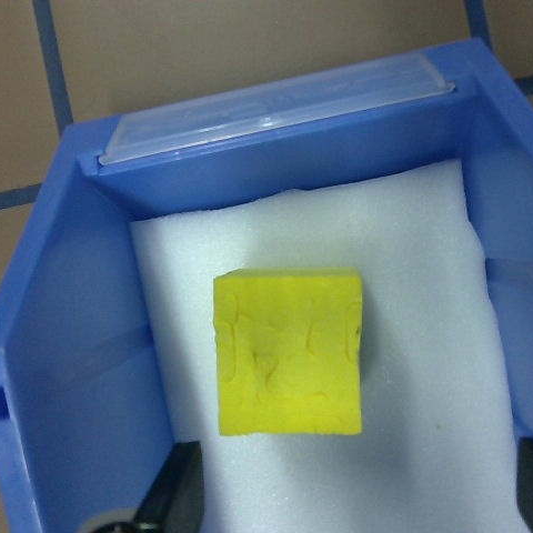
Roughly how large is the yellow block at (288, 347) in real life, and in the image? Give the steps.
Real size ≈ 6.4 cm
Opposite edges: (288, 271), (288, 433)
Apparent size = 433 − 271 = 162 px
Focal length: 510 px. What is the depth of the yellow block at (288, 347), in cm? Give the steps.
Distance from the camera = focal length × real size ÷ apparent size = 510 × 6.4 ÷ 162 = 20.1 cm
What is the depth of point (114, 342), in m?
0.23
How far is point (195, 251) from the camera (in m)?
0.26
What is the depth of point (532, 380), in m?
0.23
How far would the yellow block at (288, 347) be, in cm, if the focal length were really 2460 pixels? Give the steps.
Distance from the camera = focal length × real size ÷ apparent size = 2460 × 6.4 ÷ 162 = 97.2 cm
